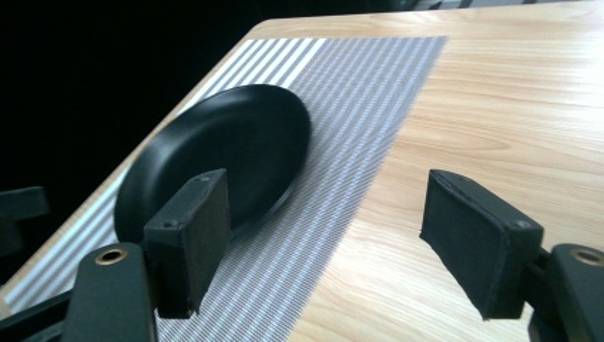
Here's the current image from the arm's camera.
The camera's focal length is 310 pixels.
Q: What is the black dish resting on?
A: a grey and white placemat
Q: Compared with the point at <247, 218>, is the point at <574, 319> closer to the camera?
A: Yes.
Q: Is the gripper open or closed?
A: The gripper is open, with its fingers apart.
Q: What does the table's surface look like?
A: It has a light wood grain.
